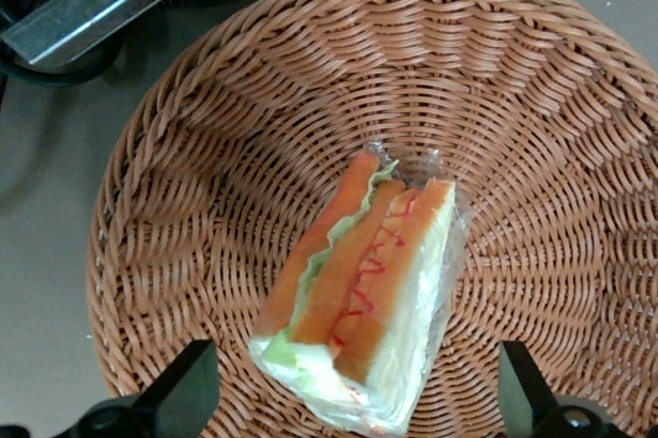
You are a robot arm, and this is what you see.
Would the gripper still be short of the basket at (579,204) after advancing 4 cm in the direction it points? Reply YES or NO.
YES
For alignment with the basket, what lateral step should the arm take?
Just about 10.9 cm right.
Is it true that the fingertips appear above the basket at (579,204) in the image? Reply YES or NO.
NO.
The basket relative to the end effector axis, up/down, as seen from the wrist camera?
3.3 cm up in the tool frame.
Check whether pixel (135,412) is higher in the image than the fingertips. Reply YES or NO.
NO.
